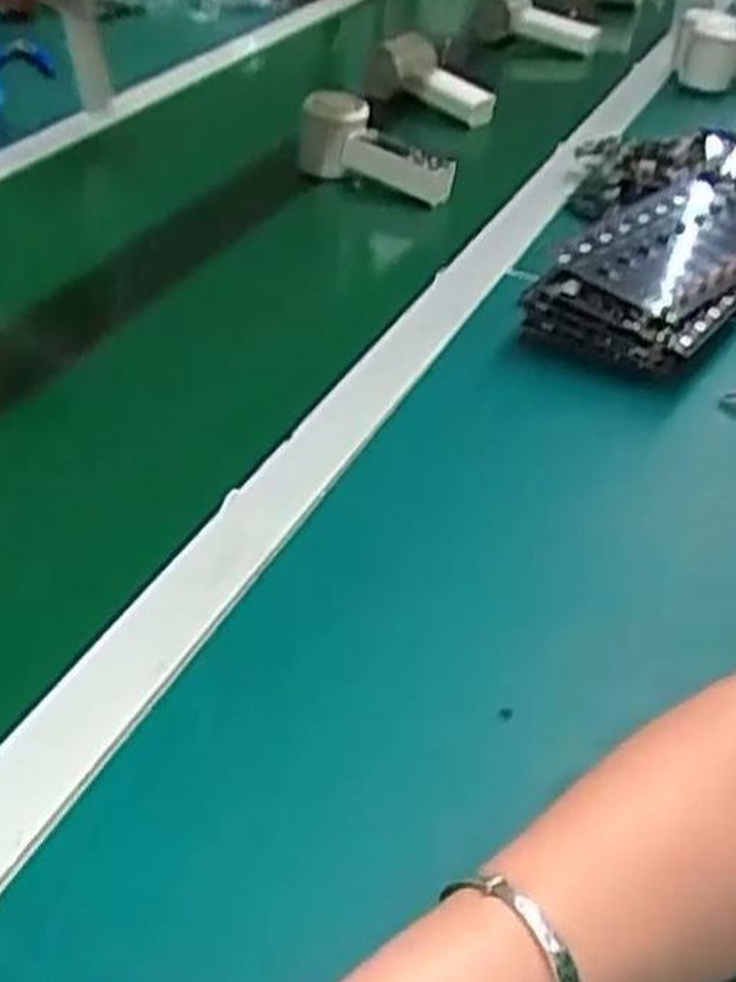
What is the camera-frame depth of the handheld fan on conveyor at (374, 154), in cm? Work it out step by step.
Opposite edges: (298, 128), (455, 168)
Physical size parallel to the image plane ≈ 13.9 cm
Size in pixels = √((455 - 298)² + (168 - 128)²) = 162 px
Focal length ≈ 1090 px
Distance from the camera = focal length × physical size / size in pixels = 1090 × 13.9 / 162 = 93.5 cm
